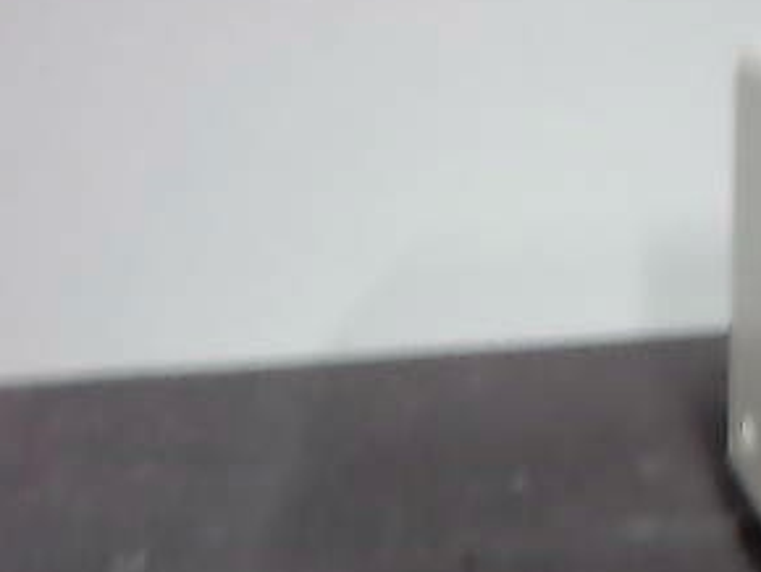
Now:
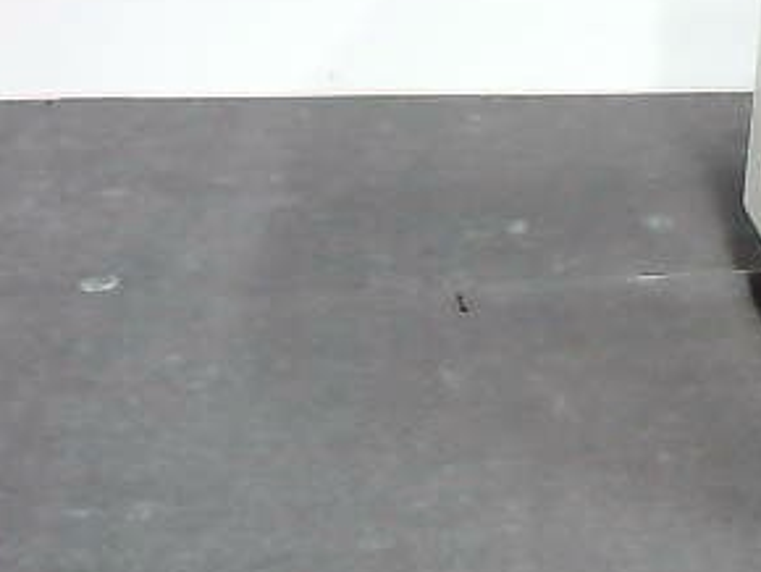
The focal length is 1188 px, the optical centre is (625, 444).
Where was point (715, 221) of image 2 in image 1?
[702, 463]
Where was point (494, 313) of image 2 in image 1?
[500, 571]
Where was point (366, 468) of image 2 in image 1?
out of view
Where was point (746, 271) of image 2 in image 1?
[734, 514]
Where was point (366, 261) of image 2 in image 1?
[378, 524]
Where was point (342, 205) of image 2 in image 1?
[354, 468]
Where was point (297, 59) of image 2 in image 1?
[310, 327]
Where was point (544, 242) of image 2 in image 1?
[545, 495]
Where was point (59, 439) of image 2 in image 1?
out of view
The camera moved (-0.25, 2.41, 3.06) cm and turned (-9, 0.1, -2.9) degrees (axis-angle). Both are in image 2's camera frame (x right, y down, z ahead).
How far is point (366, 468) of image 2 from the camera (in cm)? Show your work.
In image 1: out of view, so can't triangulate
Depth by eye ≈ 37.4 cm
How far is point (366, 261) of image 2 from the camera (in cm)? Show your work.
In image 1: (378, 524)
Lens distortion: small
Corrected for the turn = (378, 524) rotated by (9, -0.1, 2.9) degrees = (376, 324)
Parallax in y = 324 - 261 = 63 px
Pixels from centre = 324 - 444 = -120 px
Depth = (focal length × move down - pixels from centre × move ahead) / parallax = (1188 × 2.41 - (-120) × 3.06) / 63 = (2863.08 - (-367.2)) / 63 = 3230.28 / 63 = 51.3 cm
